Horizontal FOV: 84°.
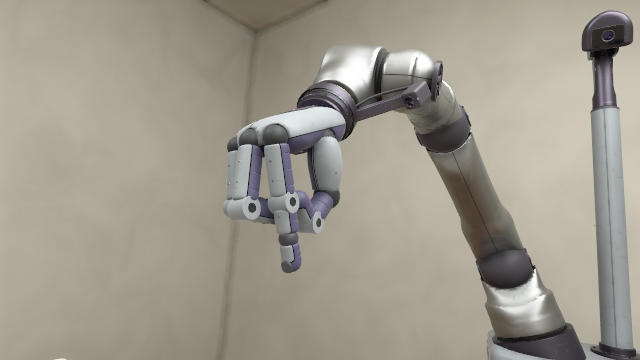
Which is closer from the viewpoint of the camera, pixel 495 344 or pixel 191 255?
pixel 495 344

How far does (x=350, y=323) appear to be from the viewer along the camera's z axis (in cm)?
191.9

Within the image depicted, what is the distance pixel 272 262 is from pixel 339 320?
0.621 m

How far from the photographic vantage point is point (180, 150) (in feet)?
7.771

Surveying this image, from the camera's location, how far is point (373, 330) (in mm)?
1829

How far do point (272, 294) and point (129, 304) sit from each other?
32.74 inches

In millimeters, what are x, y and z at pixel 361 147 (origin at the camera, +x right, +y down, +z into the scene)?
(238, -187, 2065)

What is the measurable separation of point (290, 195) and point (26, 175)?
6.676ft

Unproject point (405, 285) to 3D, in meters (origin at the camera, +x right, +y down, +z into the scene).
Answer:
(0.419, 0.517, 1.761)

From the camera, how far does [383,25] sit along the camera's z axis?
83.11 inches

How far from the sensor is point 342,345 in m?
1.928

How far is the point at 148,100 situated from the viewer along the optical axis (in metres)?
2.219

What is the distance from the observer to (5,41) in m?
1.703

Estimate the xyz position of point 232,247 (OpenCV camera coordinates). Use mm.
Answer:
(-646, 498, 2652)

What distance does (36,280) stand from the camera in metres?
1.756

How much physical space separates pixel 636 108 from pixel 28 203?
2636 mm

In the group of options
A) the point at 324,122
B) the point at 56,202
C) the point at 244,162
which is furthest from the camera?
the point at 56,202

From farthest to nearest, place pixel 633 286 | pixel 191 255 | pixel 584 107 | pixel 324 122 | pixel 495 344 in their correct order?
1. pixel 191 255
2. pixel 584 107
3. pixel 633 286
4. pixel 495 344
5. pixel 324 122

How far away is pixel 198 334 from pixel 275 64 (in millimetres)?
1981

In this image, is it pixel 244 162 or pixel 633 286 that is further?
pixel 633 286

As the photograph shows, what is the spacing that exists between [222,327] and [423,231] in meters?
1.653

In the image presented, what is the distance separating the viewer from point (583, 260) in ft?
4.394
